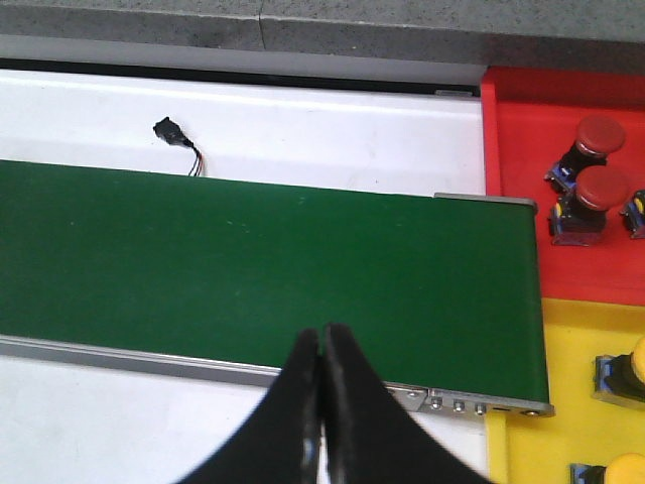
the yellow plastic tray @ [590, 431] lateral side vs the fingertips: right
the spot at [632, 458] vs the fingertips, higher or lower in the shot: lower
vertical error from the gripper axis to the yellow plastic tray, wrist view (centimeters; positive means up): -19.0
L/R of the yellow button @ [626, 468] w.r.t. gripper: right
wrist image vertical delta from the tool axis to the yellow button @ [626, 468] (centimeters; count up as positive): -15.7
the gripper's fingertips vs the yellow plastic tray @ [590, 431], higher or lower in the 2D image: higher
